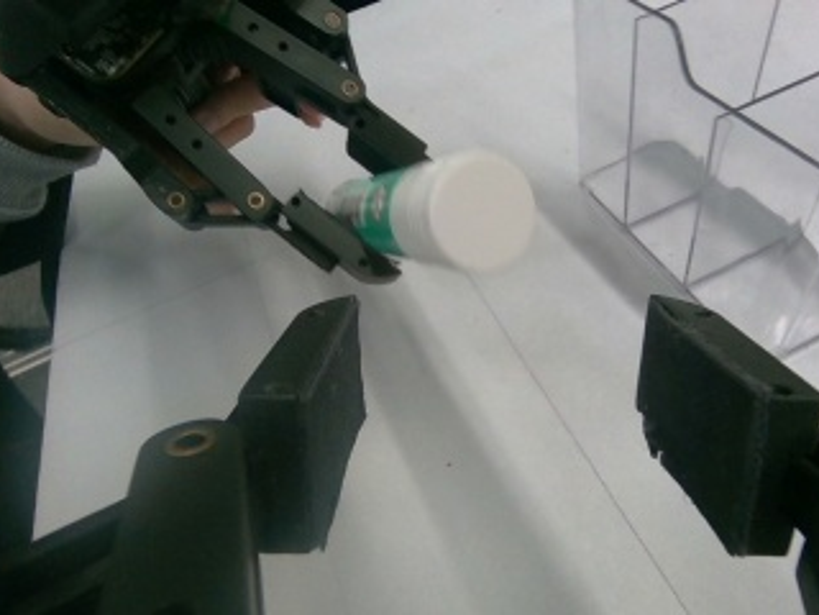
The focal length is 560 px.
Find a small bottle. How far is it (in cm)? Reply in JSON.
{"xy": [444, 211], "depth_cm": 12.5}
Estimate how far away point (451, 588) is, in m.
0.173
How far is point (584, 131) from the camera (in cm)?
24.5
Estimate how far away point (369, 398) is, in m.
0.223
